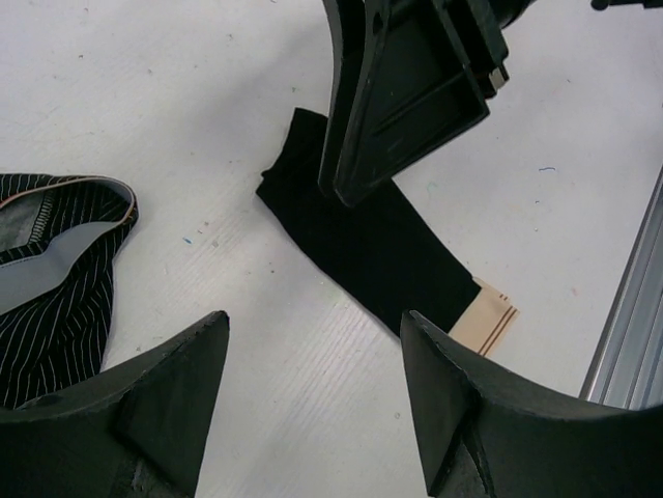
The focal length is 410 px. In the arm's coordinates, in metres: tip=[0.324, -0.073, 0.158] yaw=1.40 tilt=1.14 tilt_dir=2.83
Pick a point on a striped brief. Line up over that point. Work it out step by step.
Striped brief: at (52, 301)
Going straight down, the gripper lands at: (261, 341)
Gap right in the image ≈ -0.125 m
Gap up in the image ≈ 0.018 m
Image right, in the arm's axes = (cos(yaw), sin(yaw)) = (cos(1.40), sin(1.40)) = (0.170, 0.985)
Image up, in the arm's axes = (-sin(yaw), cos(yaw)) = (-0.985, 0.170)
Move = gap right * image right + gap up * image up = -0.125 * (0.170, 0.985) + 0.018 * (-0.985, 0.170) = (-0.039, -0.120) m
Goal = tip + move = (0.324, -0.073) + (-0.039, -0.120) = (0.285, -0.193) m
Length of the move = sqrt((-0.039)^2 + (-0.120)^2) = 0.126 m
Lined up already (within 0.02 m)? 0.126 >= 0.02, so no
